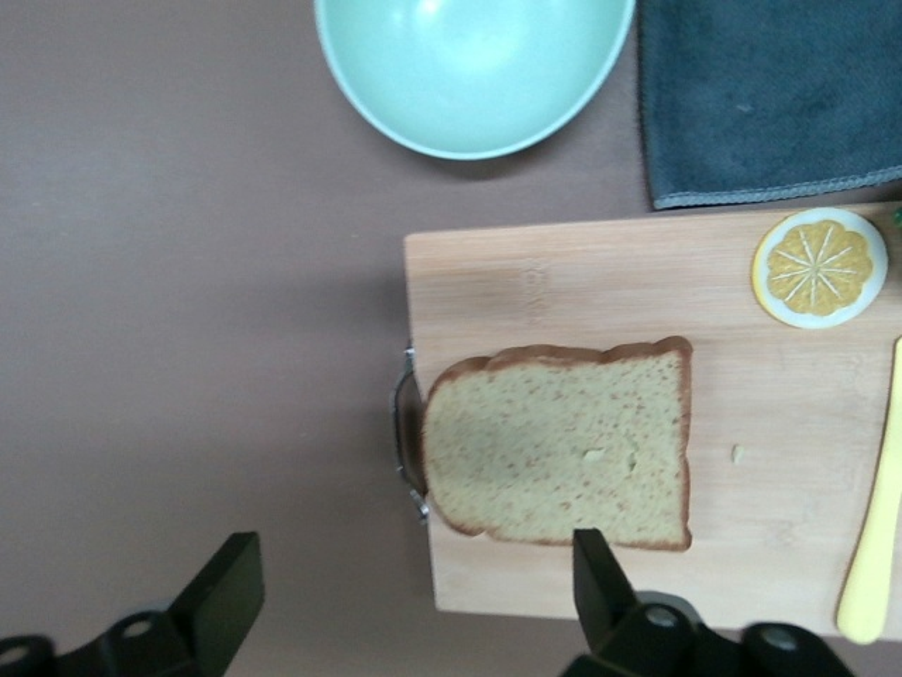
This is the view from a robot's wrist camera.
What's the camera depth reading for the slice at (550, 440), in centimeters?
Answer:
I'd say 29.3 cm.
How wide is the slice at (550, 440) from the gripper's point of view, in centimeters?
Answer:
About 13.9 cm.
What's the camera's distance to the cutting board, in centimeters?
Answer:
28.1 cm, roughly.
